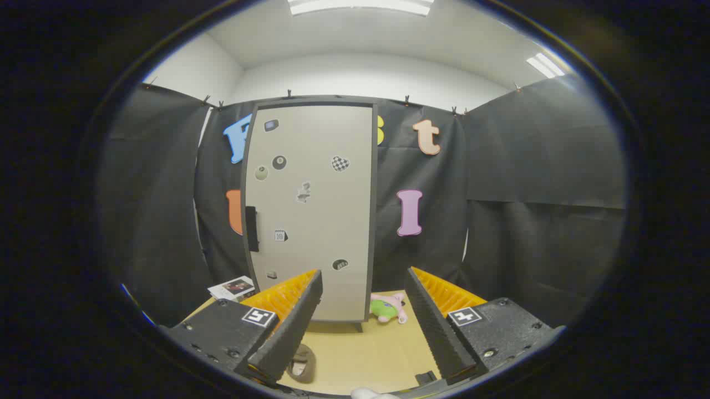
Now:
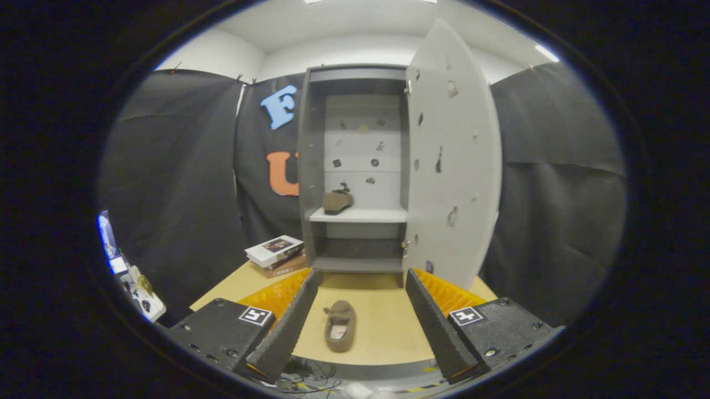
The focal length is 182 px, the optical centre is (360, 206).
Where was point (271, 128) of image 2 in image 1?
[231, 162]
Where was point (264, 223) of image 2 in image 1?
[225, 261]
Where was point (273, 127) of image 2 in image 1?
[233, 161]
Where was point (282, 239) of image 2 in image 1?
[242, 280]
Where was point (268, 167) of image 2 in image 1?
[227, 205]
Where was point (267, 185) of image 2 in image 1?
[227, 223]
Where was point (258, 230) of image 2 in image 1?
[220, 268]
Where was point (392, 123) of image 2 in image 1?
hidden
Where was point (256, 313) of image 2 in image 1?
on the gripper
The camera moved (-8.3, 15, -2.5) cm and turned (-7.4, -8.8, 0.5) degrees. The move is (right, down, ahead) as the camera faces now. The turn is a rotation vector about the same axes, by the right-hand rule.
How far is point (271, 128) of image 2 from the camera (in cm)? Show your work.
Match in image 1: (231, 162)
Lens distortion: too large to triangulate
Estimated depth ≈ 98.5 cm
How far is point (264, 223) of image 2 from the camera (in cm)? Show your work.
Match in image 1: (225, 261)
Lens distortion: too large to triangulate
Estimated depth ≈ 107.6 cm
